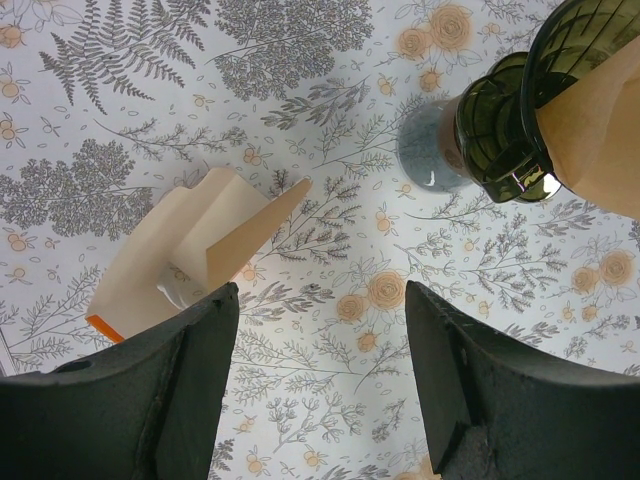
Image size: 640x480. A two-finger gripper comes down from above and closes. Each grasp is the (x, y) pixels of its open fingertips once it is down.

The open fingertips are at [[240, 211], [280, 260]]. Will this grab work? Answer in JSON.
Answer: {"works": true}

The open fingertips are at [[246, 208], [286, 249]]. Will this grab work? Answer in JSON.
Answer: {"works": true}

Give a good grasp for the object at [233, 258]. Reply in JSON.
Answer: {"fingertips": [[223, 222], [269, 275]]}

